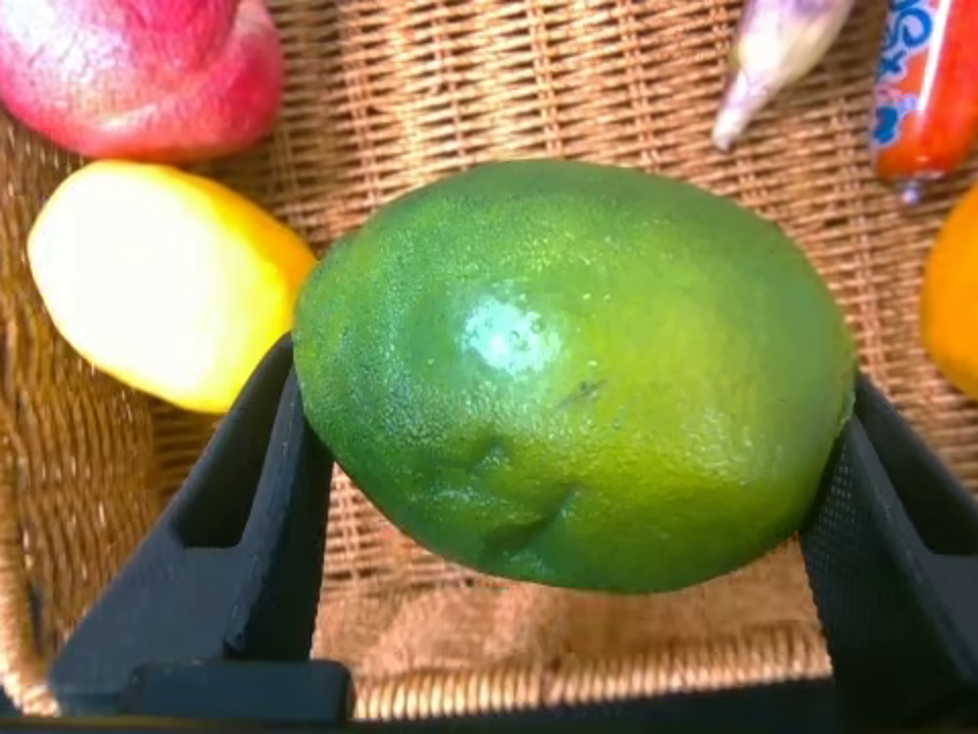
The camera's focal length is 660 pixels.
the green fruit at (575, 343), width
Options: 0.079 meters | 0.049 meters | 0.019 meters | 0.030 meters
0.079 meters

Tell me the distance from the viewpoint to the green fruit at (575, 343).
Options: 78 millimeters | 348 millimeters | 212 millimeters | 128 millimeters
78 millimeters

